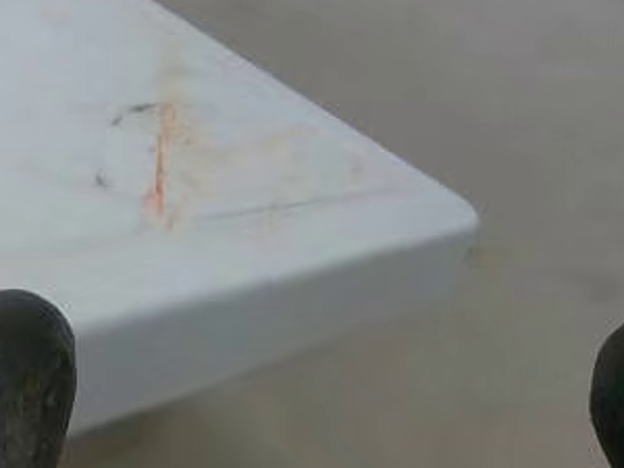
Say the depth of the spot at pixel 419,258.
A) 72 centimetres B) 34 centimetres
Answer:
B
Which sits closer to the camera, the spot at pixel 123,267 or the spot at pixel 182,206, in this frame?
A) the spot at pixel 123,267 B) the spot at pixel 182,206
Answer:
A
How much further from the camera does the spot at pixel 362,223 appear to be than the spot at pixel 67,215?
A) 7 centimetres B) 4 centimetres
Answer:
A
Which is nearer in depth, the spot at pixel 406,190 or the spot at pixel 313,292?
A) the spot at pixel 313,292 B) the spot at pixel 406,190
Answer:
A
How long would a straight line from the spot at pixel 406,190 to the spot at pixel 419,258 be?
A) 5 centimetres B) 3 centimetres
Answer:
A
